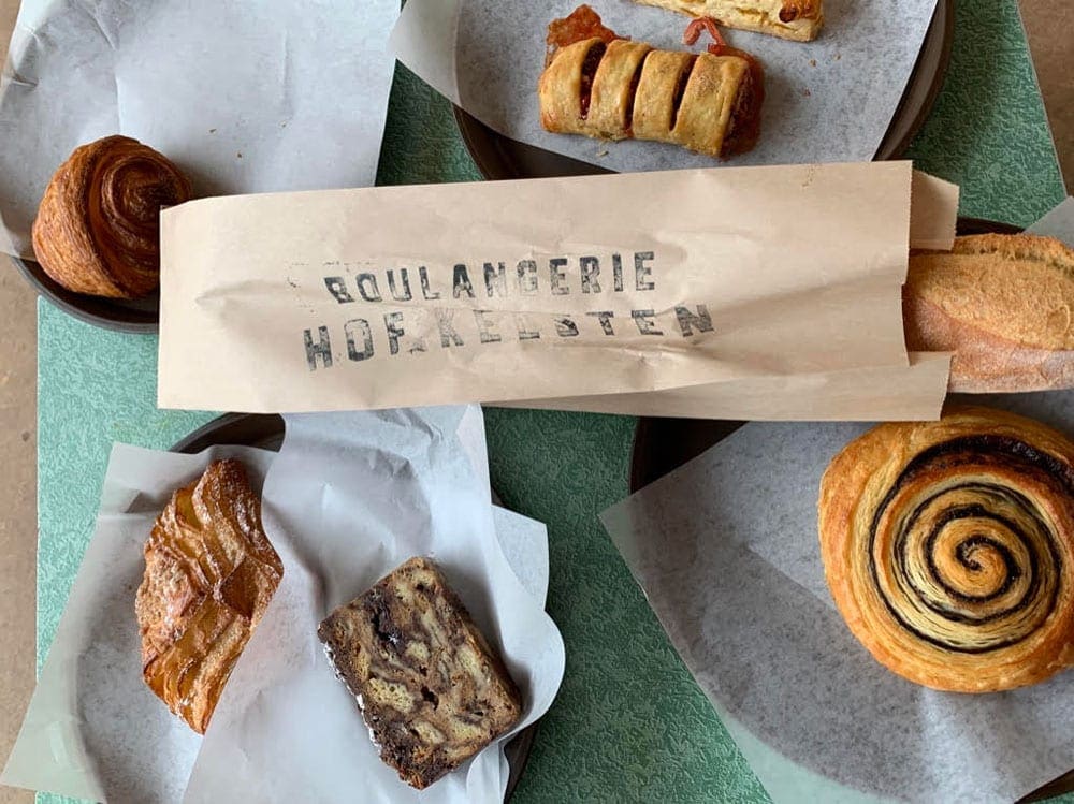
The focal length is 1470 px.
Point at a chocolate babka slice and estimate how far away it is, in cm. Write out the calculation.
Location: (420, 673)
Endpoints: (375, 585), (465, 759)
Size in pixels = √((465 - 375)² + (759 - 585)²) = 196 px
Actual size ≈ 9.5 cm
Depth = focal length · actual size / size in pixels = 1470 · 9.5 / 196 = 71.2 cm
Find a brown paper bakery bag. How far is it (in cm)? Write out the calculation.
Location: (550, 291)
Endpoints: (163, 307), (947, 243)
Size in pixels = √((947 - 163)² + (307 - 243)²) = 787 px
Actual size ≈ 33.9 cm
Depth = focal length · actual size / size in pixels = 1470 · 33.9 / 787 = 63.3 cm
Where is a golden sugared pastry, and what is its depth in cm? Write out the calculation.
Location: (203, 590)
Endpoints: (179, 715), (229, 459)
Size in pixels = √((229 - 179)² + (715 - 459)²) = 261 px
Actual size ≈ 13.0 cm
Depth = focal length · actual size / size in pixels = 1470 · 13.0 / 261 = 73.2 cm
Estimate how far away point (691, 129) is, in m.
0.713
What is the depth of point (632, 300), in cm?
62.7
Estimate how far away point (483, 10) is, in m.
0.752
